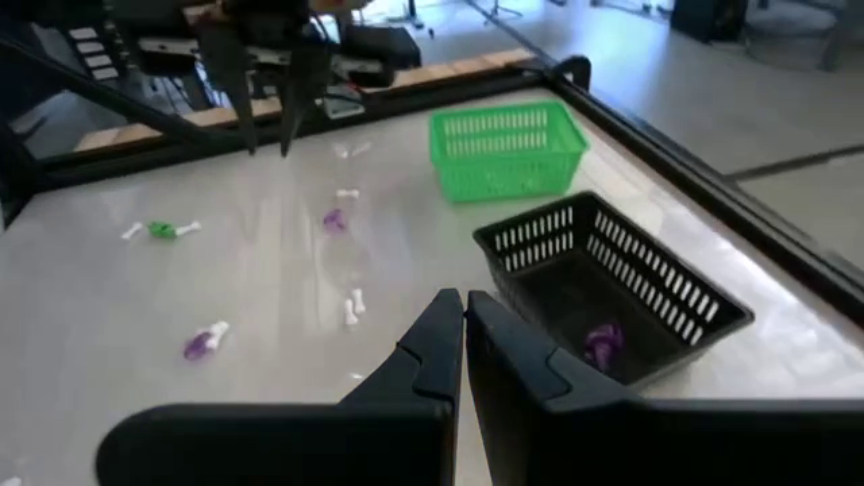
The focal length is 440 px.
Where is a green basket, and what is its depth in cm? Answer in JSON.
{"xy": [515, 169], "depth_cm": 42.7}
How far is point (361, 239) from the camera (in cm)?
42.8
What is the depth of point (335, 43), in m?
0.321
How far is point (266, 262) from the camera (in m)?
0.417
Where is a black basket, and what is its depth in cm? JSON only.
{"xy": [586, 276], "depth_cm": 35.8}
